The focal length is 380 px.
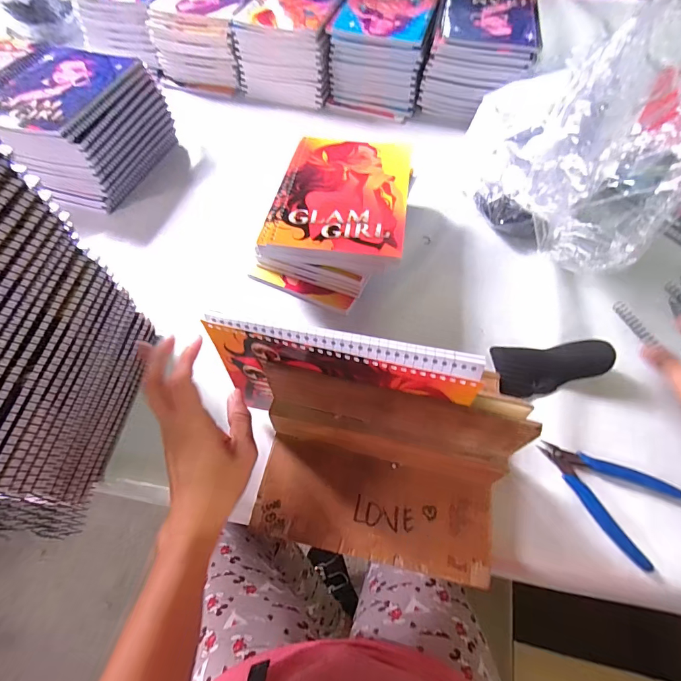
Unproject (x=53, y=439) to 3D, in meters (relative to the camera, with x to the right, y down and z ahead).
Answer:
(-0.230, 0.079, 0.307)

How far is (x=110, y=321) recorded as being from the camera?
368 mm

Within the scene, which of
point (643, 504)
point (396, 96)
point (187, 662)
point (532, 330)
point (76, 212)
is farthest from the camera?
point (396, 96)

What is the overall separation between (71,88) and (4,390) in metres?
0.47

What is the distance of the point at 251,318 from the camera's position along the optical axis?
0.46 meters

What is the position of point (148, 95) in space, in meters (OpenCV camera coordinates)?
(-0.291, -0.373, 0.584)

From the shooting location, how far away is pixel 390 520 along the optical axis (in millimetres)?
339

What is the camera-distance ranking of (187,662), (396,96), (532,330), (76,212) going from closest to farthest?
(187,662), (532,330), (76,212), (396,96)

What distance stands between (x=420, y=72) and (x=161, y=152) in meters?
0.44

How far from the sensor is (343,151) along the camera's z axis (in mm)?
494

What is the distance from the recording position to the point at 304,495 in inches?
13.66

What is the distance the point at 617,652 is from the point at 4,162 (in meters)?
0.93

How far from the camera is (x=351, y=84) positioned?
674mm

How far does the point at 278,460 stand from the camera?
36.5cm

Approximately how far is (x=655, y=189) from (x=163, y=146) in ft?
2.15

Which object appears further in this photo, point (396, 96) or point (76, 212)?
point (396, 96)

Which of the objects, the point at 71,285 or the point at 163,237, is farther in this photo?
the point at 163,237

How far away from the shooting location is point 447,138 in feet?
1.96

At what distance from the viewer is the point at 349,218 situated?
431 millimetres

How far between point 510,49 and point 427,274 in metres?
0.38

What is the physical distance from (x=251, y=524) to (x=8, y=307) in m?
0.25

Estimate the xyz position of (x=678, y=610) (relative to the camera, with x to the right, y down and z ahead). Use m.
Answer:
(0.276, 0.220, 0.314)

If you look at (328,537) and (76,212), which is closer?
(328,537)
